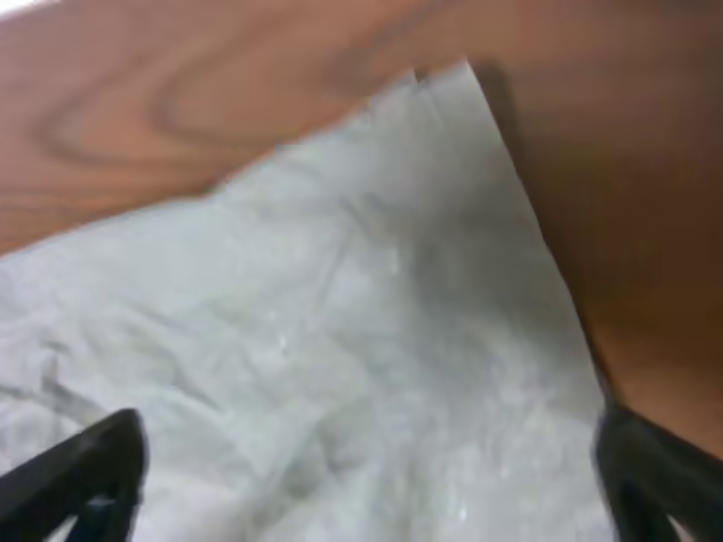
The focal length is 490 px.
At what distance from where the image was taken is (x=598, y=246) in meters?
0.178

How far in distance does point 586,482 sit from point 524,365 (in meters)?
0.044

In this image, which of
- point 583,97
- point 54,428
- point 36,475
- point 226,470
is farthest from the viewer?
point 54,428

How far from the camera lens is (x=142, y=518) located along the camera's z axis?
0.727 ft

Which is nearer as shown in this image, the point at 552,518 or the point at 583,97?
the point at 552,518

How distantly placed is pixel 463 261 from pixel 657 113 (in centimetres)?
9.0

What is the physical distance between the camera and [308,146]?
22.8cm

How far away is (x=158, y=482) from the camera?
22.2 centimetres

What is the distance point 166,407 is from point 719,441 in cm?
21.9

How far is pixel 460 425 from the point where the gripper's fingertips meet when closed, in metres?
0.098

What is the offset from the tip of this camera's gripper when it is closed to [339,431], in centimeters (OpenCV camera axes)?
(-0.9, 3.1, 10.3)

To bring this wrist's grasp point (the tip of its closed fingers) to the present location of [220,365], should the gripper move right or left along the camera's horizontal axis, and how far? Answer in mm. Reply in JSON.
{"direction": "left", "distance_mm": 65}

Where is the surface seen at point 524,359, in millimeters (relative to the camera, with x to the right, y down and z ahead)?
(60, 33, 180)

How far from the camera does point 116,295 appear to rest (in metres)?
0.251

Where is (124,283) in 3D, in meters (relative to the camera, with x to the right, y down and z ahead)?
(-0.121, 0.007, 0.251)

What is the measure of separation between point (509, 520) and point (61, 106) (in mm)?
326

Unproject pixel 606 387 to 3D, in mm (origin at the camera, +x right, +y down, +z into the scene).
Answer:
(85, 41, 169)

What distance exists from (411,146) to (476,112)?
3.0 cm

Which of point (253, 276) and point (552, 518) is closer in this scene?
point (552, 518)

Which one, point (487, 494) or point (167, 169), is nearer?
point (487, 494)

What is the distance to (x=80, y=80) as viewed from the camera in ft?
0.965

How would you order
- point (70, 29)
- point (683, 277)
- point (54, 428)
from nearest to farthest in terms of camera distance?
point (683, 277) < point (54, 428) < point (70, 29)

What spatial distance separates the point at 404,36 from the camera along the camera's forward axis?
0.730ft

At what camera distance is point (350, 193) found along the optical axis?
216mm

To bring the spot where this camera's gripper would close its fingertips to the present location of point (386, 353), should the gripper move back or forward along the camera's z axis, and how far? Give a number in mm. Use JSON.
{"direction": "forward", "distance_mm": 103}

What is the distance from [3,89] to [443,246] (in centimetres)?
31.4

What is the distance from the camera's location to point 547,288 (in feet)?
0.595
